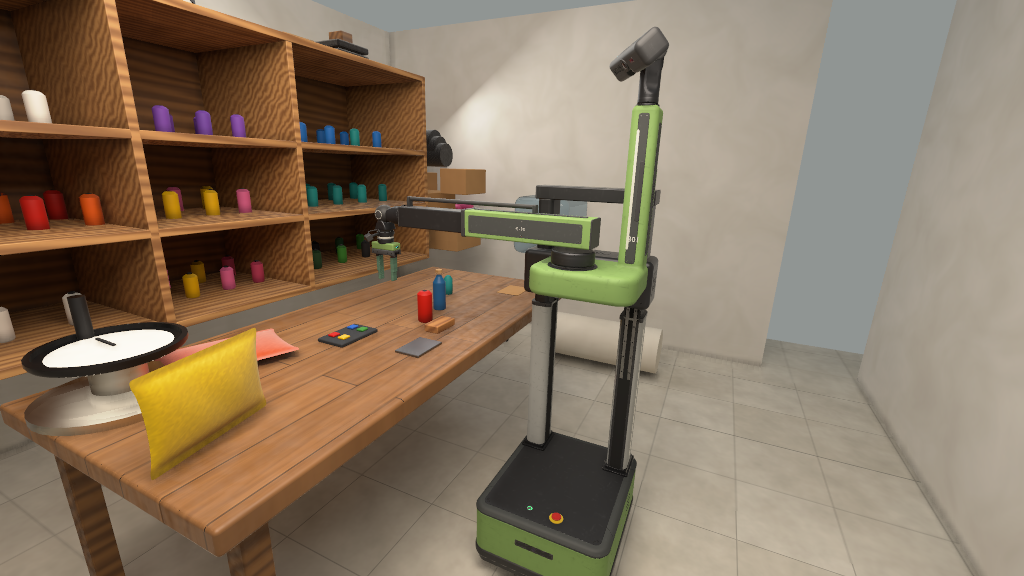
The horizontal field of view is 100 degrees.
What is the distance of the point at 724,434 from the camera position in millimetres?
2455

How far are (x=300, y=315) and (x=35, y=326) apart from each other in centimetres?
85.9

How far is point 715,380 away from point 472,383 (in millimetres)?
1720

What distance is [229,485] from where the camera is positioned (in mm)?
863

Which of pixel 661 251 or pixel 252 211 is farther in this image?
pixel 661 251

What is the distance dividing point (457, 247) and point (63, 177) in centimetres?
206.0

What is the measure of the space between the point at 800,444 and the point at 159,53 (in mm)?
3756

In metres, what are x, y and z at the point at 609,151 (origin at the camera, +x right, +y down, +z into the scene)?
(0.772, -1.081, 3.442)

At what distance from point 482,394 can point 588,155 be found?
2064 millimetres

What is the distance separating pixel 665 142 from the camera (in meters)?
3.253

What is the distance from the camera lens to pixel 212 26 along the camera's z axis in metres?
1.694

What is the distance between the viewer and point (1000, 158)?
6.173 ft

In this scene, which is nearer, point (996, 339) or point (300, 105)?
point (996, 339)

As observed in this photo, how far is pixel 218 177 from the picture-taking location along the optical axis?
2.267 m

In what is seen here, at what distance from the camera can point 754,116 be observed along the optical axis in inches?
117.21

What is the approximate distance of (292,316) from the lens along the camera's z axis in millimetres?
1810

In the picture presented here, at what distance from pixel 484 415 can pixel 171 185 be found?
2.002 m

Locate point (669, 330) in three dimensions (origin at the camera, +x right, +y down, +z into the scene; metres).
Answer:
(1.291, 0.348, 3.564)

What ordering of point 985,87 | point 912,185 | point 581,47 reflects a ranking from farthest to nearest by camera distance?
point 581,47
point 912,185
point 985,87

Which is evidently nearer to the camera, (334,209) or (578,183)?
(334,209)

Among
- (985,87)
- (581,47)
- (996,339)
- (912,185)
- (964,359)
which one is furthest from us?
(581,47)

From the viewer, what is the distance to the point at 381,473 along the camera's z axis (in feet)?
6.799

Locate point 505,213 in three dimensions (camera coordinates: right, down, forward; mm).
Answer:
(-21, -246, 1433)
